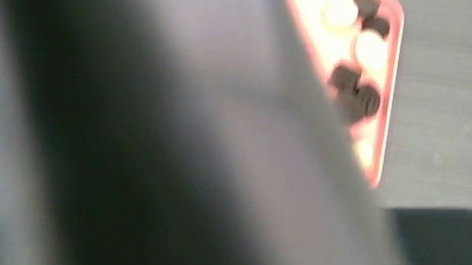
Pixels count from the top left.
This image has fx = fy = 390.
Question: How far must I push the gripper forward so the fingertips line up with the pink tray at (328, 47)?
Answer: ~22.1 cm.

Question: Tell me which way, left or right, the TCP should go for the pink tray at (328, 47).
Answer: Right.

